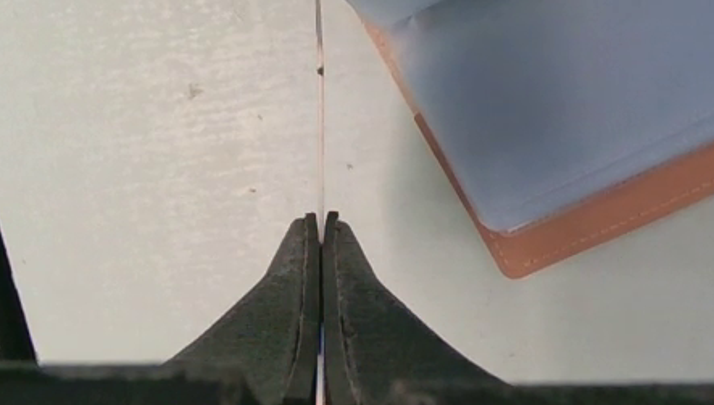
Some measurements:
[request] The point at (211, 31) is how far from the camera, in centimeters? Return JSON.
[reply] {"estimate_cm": 21.0}
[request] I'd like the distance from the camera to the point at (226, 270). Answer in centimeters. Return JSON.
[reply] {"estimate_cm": 23.4}
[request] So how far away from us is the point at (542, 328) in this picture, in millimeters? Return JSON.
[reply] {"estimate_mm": 218}
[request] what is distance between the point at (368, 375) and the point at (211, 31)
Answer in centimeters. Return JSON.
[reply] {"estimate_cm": 16.1}
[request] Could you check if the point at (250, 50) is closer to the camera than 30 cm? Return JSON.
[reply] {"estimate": true}
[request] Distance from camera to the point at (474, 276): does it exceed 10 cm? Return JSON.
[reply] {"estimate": true}
